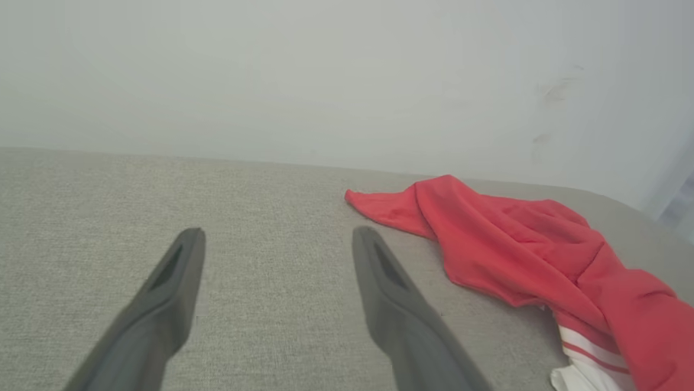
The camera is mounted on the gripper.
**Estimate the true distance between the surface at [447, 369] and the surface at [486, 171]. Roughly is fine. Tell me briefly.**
roughly 82 cm

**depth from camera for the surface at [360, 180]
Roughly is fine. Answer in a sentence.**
Its depth is about 47 cm.

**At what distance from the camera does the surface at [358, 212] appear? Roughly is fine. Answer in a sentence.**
It's 39 cm away.

